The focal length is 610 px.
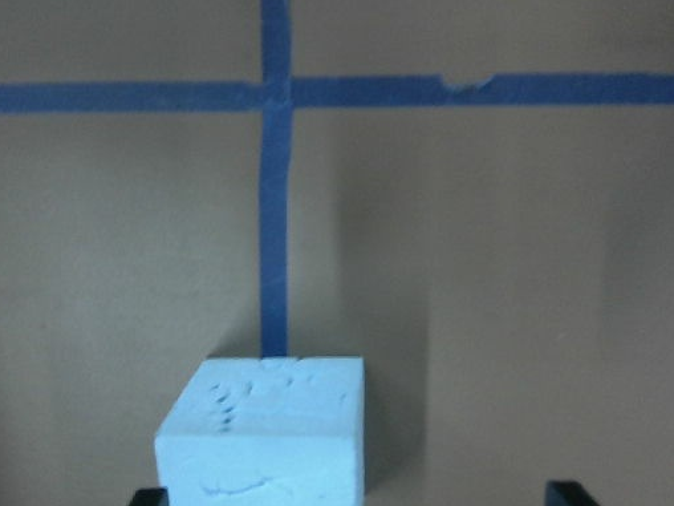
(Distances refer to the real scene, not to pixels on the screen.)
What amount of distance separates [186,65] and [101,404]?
13.2 cm

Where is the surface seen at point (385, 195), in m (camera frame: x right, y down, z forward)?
(0.016, -0.019, 0.211)

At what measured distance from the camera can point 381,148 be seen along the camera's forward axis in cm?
20.7

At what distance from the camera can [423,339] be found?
223 mm

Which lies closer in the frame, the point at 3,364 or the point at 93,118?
the point at 93,118

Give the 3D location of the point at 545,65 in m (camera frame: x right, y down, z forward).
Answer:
(0.066, -0.059, 0.199)

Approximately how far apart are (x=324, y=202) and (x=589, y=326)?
0.338 feet

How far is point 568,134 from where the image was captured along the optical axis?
0.20 m

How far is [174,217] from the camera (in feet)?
0.71

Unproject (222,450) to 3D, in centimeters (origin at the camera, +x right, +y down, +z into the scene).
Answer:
(-3.2, 5.5, 16.9)

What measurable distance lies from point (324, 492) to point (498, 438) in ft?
0.29

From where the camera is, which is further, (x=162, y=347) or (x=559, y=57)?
(x=162, y=347)

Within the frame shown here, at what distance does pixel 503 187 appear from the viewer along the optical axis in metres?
0.21

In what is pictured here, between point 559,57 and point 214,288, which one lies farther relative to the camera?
point 214,288

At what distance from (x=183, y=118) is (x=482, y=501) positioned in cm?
18.1

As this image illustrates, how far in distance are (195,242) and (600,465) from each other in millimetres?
171

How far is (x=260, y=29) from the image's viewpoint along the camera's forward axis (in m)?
0.20

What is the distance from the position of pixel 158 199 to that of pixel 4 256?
64mm

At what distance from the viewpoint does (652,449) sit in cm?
22.9

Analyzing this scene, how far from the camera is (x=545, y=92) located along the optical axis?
7.91 inches

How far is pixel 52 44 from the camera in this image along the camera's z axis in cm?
20.3
